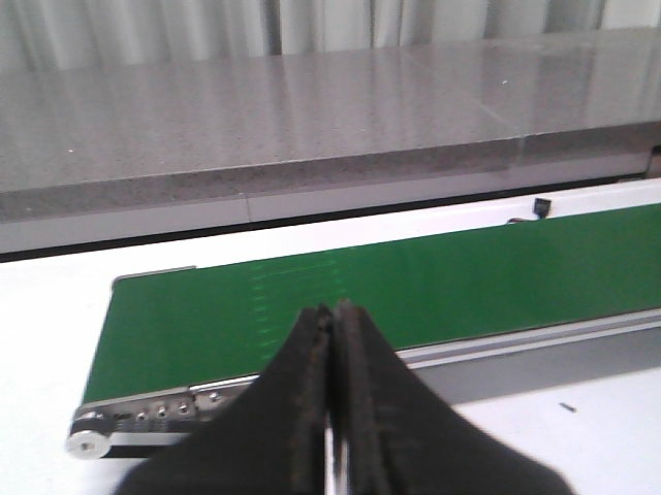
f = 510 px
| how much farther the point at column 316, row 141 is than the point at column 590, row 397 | 27 cm |
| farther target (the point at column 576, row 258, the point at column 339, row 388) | the point at column 576, row 258 |
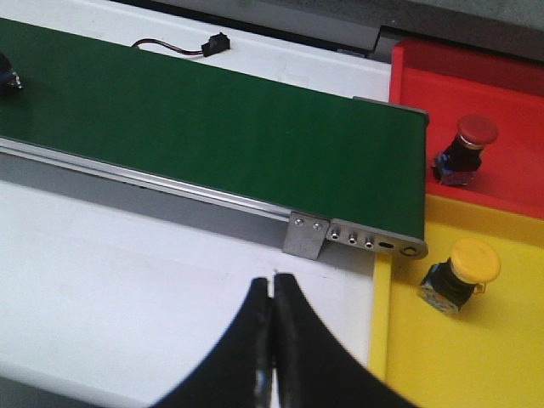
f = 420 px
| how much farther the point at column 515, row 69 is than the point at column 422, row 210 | 18 cm |
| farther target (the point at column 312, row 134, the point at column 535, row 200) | the point at column 535, row 200 |
